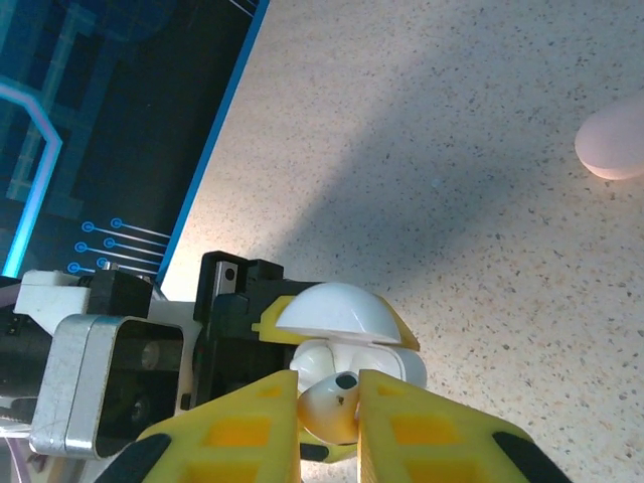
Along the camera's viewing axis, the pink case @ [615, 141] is 8in out.
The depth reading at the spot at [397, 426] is 3in.
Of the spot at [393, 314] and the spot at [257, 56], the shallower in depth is the spot at [393, 314].
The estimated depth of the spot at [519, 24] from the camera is 12in.
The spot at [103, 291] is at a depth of 5in.
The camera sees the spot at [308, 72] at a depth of 20in.
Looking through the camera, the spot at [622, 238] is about 9in away.
